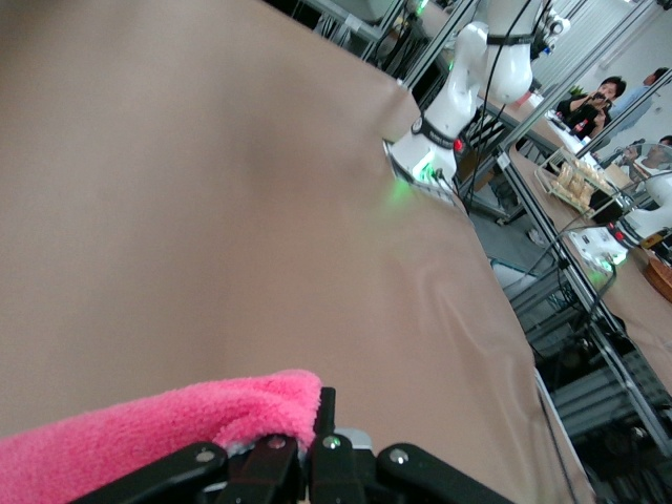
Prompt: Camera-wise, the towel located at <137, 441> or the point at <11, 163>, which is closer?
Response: The towel located at <137, 441>.

